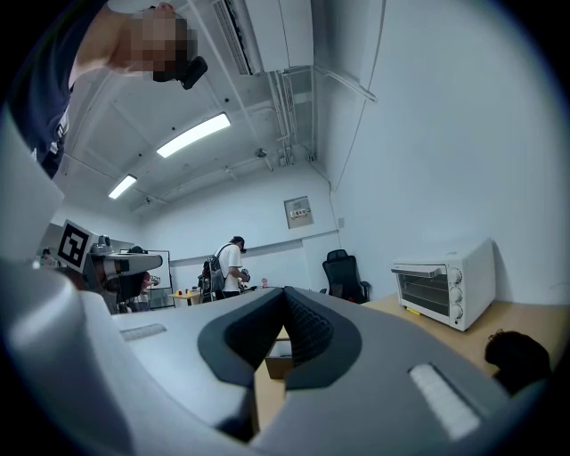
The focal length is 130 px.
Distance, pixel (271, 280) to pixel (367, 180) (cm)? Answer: 209.6cm
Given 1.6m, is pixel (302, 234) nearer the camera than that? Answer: nope
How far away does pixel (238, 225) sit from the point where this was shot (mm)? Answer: 2561mm
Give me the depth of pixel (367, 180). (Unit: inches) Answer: 45.8in
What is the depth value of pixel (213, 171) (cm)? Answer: 242.6cm
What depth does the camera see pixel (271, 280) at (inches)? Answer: 90.4in
